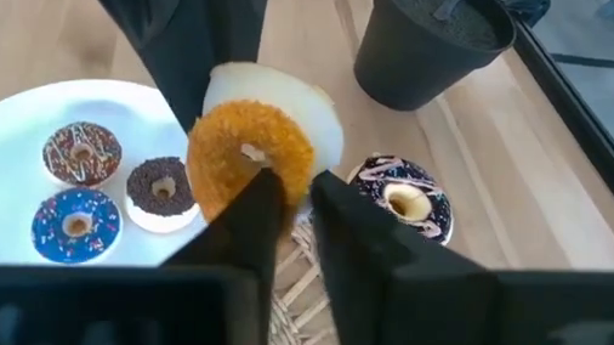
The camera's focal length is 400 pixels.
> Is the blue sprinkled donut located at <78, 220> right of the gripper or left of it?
Left
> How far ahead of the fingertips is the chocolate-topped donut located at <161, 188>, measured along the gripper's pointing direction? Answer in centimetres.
About 12.4 cm
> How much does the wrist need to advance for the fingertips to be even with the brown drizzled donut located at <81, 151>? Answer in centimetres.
About 13.7 cm
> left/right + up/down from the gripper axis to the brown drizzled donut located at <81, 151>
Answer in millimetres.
Left 120 mm; down 45 mm
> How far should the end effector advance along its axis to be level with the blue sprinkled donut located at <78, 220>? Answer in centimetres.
About 9.8 cm
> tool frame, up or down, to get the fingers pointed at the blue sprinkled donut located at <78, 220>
Down
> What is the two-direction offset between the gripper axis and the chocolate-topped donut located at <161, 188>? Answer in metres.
Left 0.068 m; down 0.065 m
